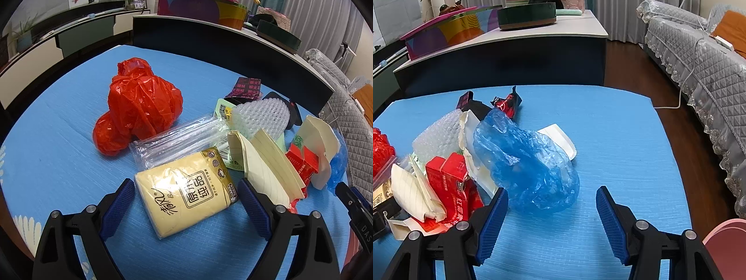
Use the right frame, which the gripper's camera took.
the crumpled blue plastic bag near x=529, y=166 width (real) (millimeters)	58
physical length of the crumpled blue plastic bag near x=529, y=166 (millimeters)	100
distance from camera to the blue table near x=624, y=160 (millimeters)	191
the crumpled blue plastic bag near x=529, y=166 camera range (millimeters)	129
